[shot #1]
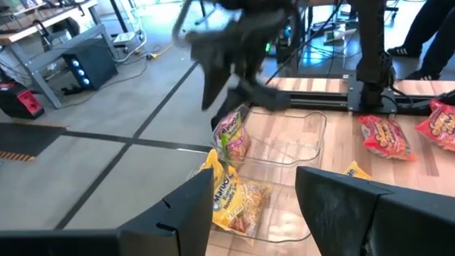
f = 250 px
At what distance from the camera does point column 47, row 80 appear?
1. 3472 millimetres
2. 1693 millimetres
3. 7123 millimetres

1. 3472 millimetres

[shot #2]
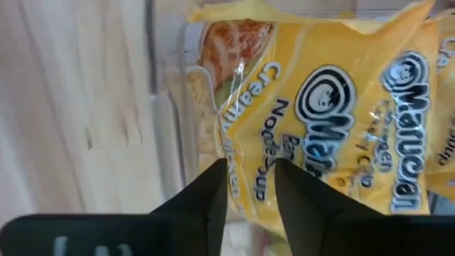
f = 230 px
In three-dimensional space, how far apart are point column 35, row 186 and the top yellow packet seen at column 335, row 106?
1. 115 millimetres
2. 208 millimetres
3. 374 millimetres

2. 208 millimetres

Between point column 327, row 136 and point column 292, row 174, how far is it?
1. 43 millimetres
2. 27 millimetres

2. 27 millimetres

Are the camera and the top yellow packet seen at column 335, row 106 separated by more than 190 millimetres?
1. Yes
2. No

2. No

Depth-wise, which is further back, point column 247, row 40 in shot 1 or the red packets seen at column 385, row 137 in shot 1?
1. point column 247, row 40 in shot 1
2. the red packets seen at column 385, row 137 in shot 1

2. the red packets seen at column 385, row 137 in shot 1

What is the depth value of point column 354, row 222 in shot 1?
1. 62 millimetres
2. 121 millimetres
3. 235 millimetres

1. 62 millimetres

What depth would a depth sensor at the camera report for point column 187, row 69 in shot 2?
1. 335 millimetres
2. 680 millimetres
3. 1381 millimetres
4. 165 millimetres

4. 165 millimetres

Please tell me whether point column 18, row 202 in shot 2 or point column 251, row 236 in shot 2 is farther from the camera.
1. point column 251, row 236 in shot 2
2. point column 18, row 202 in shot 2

1. point column 251, row 236 in shot 2

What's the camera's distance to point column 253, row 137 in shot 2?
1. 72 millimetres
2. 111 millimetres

2. 111 millimetres

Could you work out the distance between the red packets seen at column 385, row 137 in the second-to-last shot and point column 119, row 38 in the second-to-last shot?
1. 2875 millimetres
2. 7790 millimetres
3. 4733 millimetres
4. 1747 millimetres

3. 4733 millimetres

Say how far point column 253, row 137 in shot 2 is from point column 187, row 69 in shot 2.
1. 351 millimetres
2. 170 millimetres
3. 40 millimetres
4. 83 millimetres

4. 83 millimetres

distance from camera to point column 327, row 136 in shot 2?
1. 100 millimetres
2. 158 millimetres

1. 100 millimetres

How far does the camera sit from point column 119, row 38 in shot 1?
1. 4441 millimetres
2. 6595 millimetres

1. 4441 millimetres

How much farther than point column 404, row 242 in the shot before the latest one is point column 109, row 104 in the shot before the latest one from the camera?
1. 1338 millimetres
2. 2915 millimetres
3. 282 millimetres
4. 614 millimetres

2. 2915 millimetres

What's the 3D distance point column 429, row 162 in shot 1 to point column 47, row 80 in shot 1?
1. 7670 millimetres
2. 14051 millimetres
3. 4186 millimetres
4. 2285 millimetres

3. 4186 millimetres

